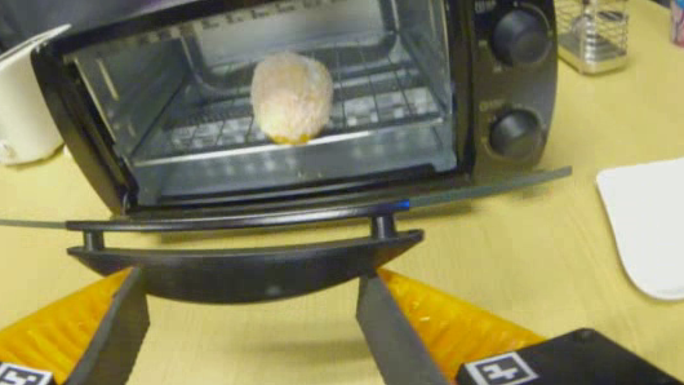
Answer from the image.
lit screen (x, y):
no lit screen in this image
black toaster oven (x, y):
(501,54)
